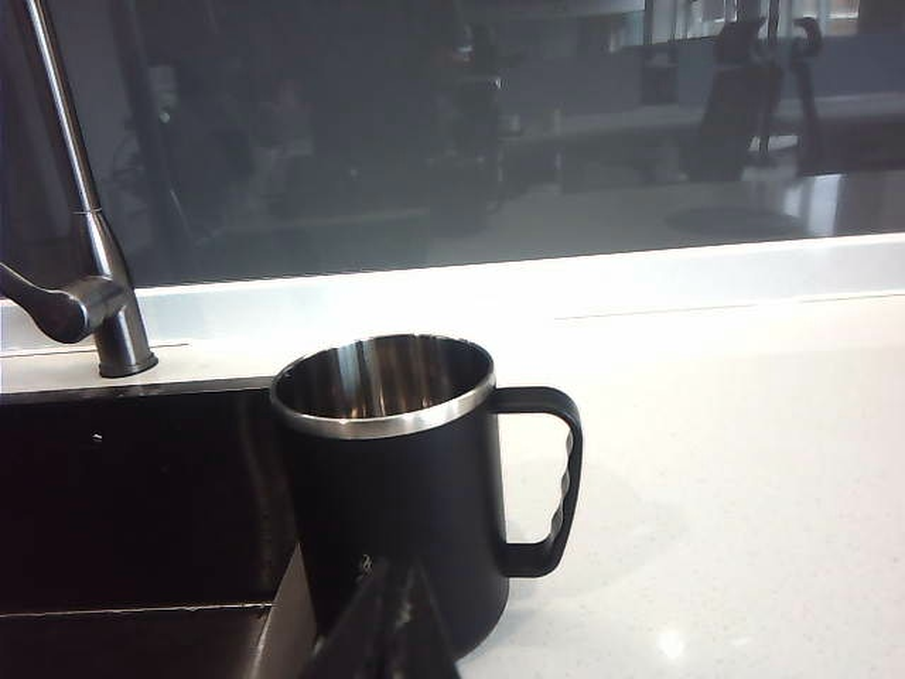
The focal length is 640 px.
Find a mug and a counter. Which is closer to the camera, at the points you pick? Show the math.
Mug: at (403, 474), depth ≈ 20.6 cm
Counter: at (736, 468), depth ≈ 35.6 cm
Depths: 20.6 < 35.6
Closer to the camera: mug
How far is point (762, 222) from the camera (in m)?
0.615
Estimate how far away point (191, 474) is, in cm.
51.2
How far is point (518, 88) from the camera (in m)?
0.577
